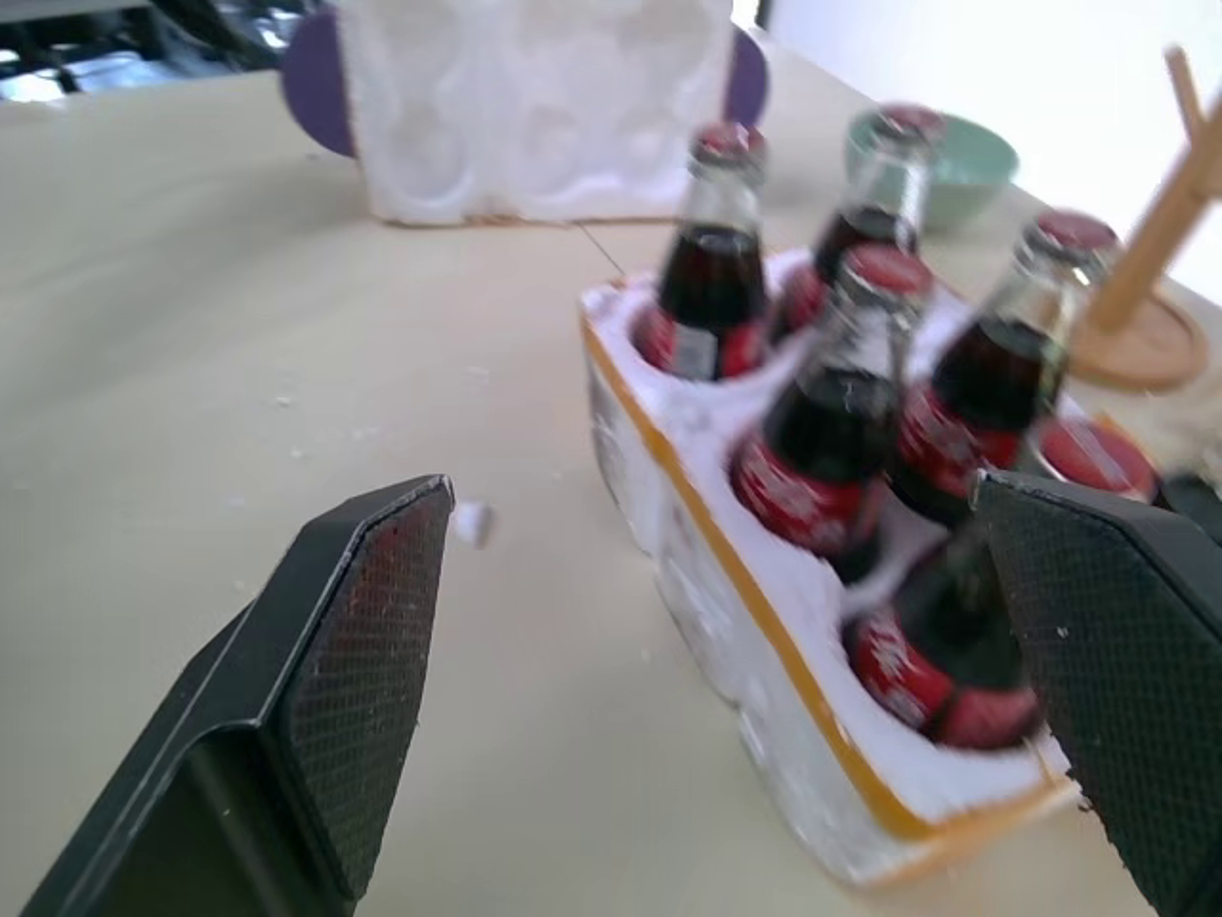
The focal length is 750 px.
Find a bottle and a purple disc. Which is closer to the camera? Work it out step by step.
Bottle: at (808, 469), depth ~ 24.5 cm
Purple disc: at (312, 65), depth ~ 48.8 cm
Comparison: 24.5 < 48.8
Answer: bottle
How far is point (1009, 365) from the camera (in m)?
0.256
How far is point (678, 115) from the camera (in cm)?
52.7
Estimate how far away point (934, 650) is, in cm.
20.4
